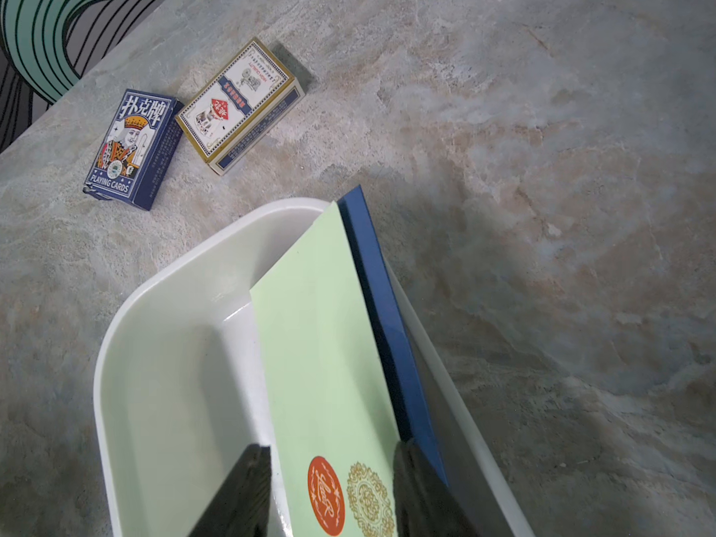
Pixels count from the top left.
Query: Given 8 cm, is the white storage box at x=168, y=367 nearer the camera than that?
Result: no
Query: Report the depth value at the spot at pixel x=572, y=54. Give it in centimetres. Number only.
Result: 21.2
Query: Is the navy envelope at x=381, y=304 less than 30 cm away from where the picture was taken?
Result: yes
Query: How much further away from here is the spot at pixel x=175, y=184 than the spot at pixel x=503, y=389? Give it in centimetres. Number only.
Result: 7.8
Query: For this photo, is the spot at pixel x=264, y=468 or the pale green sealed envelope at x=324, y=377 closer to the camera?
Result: spot at pixel x=264, y=468
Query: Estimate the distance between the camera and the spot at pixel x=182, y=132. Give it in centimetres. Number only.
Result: 27.2
